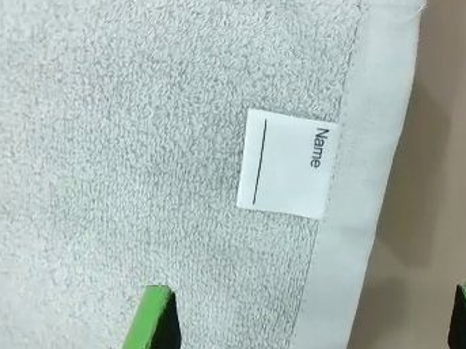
Quick check: the white name label wider than 60mm? True or false?
false
Estimate depth: the cream towel. A rough figure will do.
153mm
please estimate depth for the white name label
A rough figure will do.
153mm
